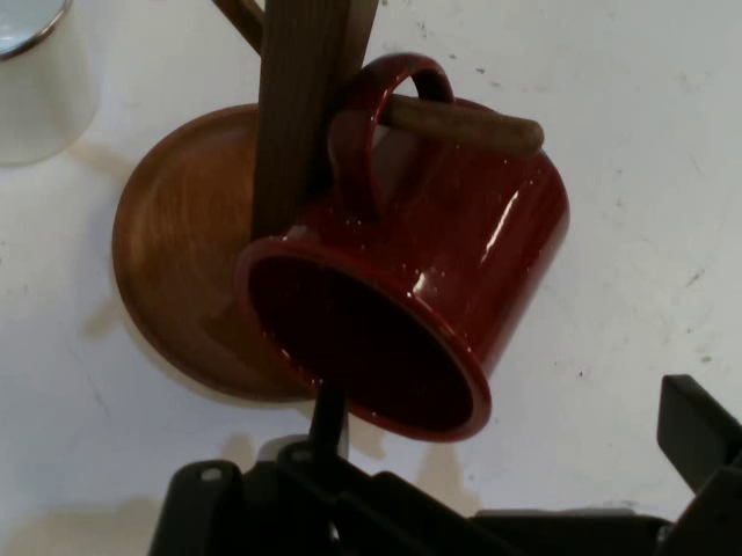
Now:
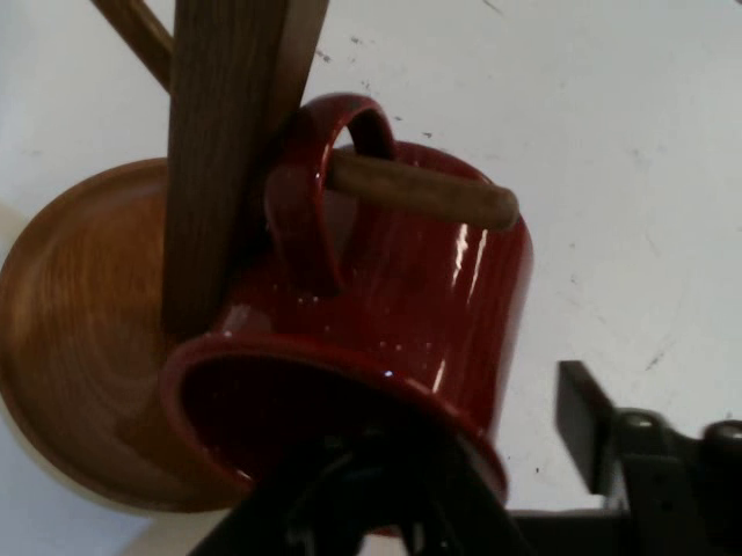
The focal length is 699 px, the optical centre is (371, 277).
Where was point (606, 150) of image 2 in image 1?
[656, 78]
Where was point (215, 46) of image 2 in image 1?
[297, 18]
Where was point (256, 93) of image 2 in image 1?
[330, 54]
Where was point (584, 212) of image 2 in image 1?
[632, 139]
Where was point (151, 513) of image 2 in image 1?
[250, 405]
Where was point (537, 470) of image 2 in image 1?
[580, 374]
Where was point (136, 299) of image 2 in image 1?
[228, 230]
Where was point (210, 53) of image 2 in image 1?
[293, 24]
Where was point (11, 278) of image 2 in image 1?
[126, 214]
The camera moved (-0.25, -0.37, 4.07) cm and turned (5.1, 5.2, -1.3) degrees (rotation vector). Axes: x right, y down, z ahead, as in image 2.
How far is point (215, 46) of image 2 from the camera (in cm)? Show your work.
Match in image 1: (297, 18)
Lens distortion: small
Corrected for the turn = (297, 18) rotated by (-5.1, -5.2, 1.3) degrees = (240, 82)
Shift in y = 82 - 46 = 36 px
Pixels from centre = 82 - 277 = -195 px
Depth = (focal length * move down - pixels from centre * move ahead) / shift = (699 * (-0.37) - (-195) * 4.07) / 36 = (-258.63 - (-793.65)) / 36 = 535.02 / 36 = 14.9 cm
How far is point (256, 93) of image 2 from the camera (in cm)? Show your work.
Match in image 1: (330, 54)
Lens distortion: small
Corrected for the turn = (330, 54) rotated by (-5.1, -5.2, 1.3) degrees = (272, 118)
Shift in y = 118 - 93 = 25 px
Pixels from centre = 118 - 277 = -159 px
Depth = (focal length * move down - pixels from centre * move ahead) / shift = (699 * (-0.37) - (-159) * 4.07) / 25 = (-258.63 - (-647.13)) / 25 = 388.5 / 25 = 15.5 cm
